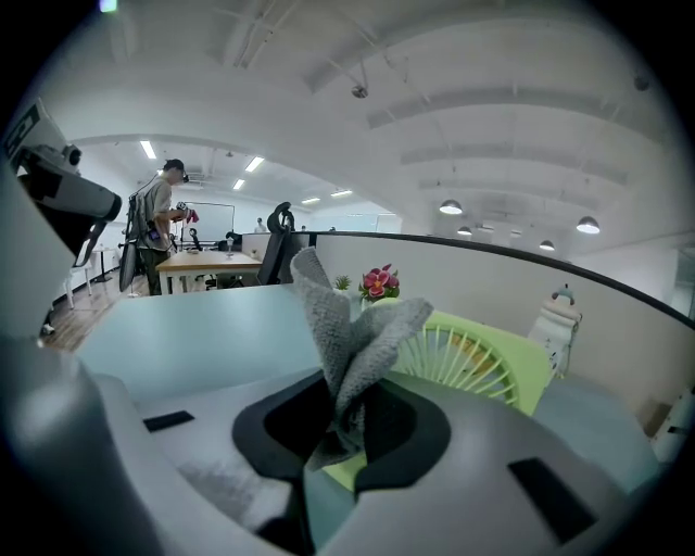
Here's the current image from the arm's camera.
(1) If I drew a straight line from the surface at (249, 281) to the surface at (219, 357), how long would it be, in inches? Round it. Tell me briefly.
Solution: 43 inches
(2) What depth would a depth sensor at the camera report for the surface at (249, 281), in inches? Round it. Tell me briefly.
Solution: Estimated at 45 inches.
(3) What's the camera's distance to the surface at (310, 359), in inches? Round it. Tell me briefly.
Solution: 10 inches or so.
